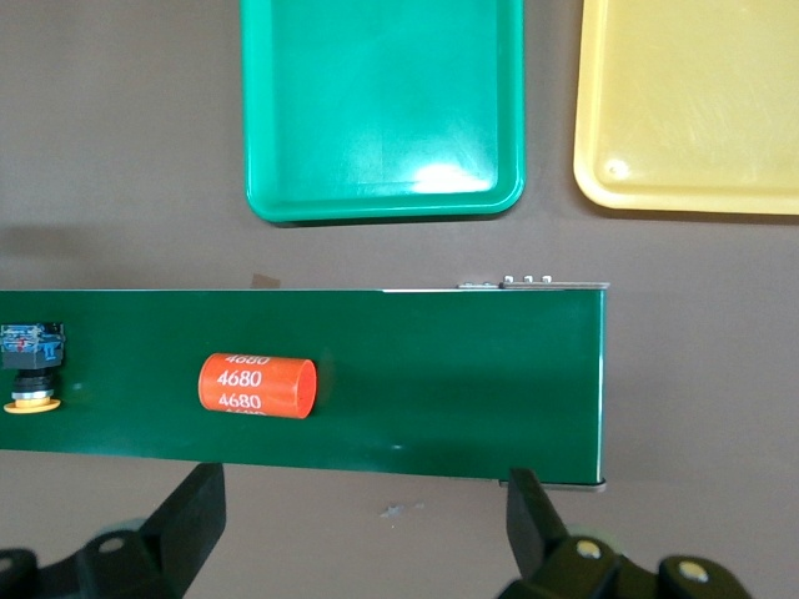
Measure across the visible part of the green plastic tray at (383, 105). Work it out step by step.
True size ≈ 25.1 cm
Opposite edges: (243, 111), (522, 108)
Apparent size = √((522 - 243)² + (111 - 108)²) = 279 px
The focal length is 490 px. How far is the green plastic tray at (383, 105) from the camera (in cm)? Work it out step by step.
Distance from the camera = focal length · true size / apparent size = 490 · 25.1 / 279 = 44.1 cm
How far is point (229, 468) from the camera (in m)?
0.49
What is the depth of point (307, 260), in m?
0.47
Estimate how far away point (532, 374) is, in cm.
37.2
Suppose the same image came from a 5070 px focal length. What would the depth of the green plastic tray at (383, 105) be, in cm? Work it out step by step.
Distance from the camera = focal length · true size / apparent size = 5070 · 25.1 / 279 = 456.1 cm
